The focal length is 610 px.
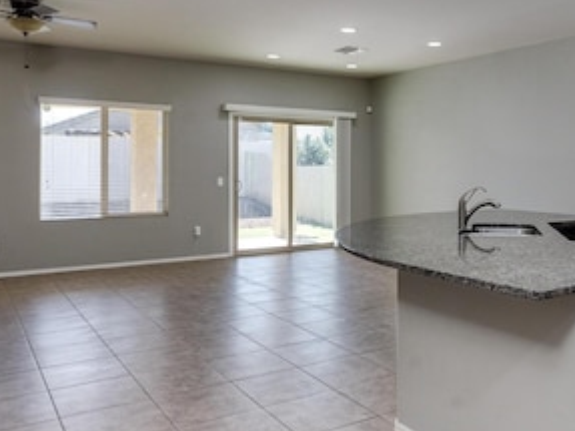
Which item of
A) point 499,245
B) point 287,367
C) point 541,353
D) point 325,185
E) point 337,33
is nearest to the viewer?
point 541,353

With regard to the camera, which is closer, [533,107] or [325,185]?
[533,107]

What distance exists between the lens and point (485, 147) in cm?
747

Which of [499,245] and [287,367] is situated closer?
[499,245]

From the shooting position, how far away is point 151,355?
4.56 meters

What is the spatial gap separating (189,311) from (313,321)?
122 cm

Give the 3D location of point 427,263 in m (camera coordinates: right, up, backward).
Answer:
(0.55, -0.18, -2.33)

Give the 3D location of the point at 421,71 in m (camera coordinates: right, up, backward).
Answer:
(1.97, 2.11, -8.58)

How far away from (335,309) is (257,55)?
379cm

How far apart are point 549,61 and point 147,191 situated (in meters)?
5.39

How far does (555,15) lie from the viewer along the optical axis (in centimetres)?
518

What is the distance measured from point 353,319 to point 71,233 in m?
4.32

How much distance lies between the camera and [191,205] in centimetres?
869

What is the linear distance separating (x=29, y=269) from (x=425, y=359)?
6.26m

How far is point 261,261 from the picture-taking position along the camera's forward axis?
852 cm

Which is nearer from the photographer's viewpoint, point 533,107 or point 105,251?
point 533,107

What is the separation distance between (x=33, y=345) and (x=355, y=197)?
229 inches

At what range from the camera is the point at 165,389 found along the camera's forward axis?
3.88 m

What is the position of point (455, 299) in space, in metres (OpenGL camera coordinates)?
(0.74, -0.36, -2.60)

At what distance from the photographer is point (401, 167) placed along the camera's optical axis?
923 cm

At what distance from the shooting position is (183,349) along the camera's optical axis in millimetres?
4668

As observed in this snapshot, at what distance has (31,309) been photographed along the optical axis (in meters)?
6.14

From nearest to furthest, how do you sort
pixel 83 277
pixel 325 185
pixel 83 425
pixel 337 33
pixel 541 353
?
pixel 541 353 < pixel 83 425 < pixel 337 33 < pixel 83 277 < pixel 325 185
